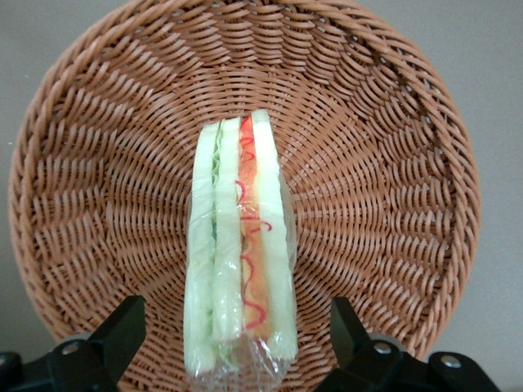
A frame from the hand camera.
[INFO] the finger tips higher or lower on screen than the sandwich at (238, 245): lower
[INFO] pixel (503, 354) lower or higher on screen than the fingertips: lower
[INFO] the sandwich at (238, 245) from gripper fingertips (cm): 3.3
